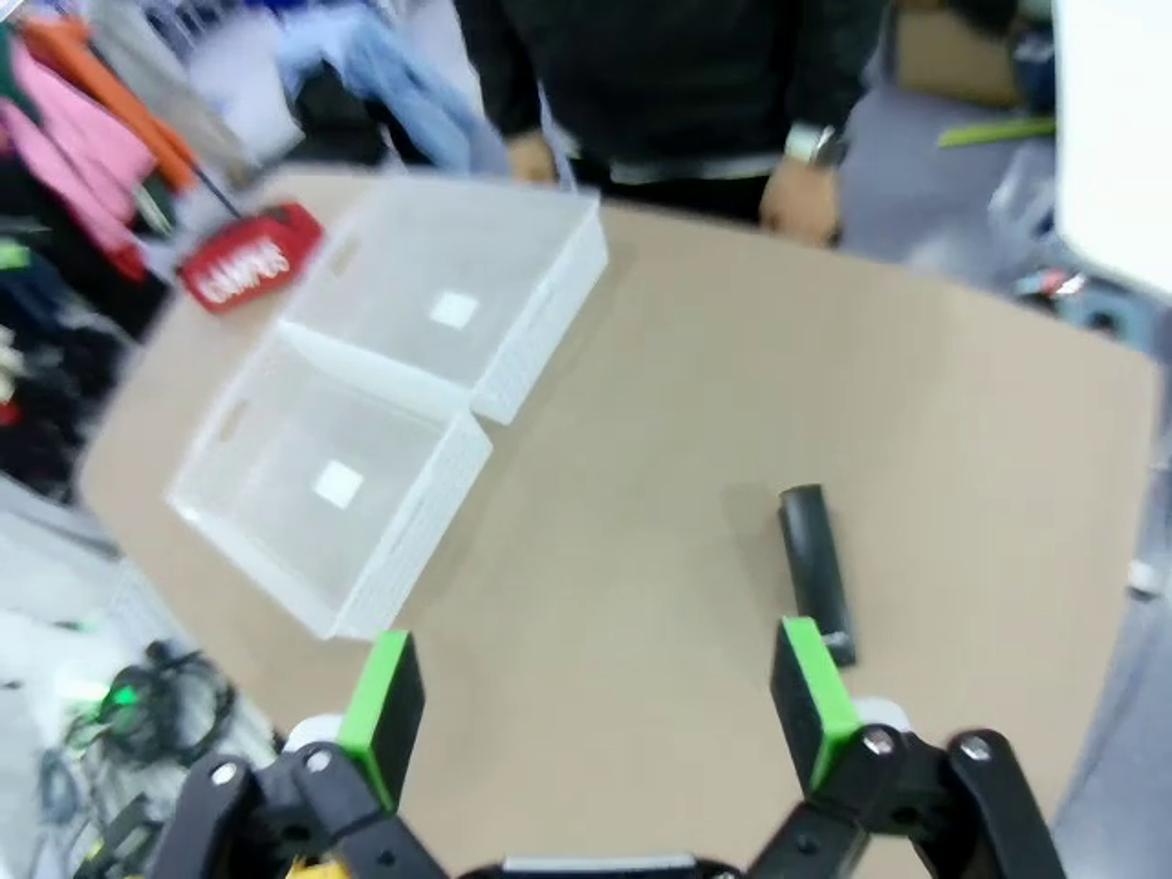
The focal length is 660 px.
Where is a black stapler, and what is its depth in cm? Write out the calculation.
Location: (817, 557)
Opposite edges: (791, 583), (840, 573)
Apparent span = √((840 - 791)² + (583 - 573)²) = 50 px
True span ≈ 3.1 cm
Depth = focal length · true span / apparent span = 660 · 3.1 / 50 = 40.9 cm
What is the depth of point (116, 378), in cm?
261.3
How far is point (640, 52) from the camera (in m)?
0.569
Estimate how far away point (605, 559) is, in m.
0.493
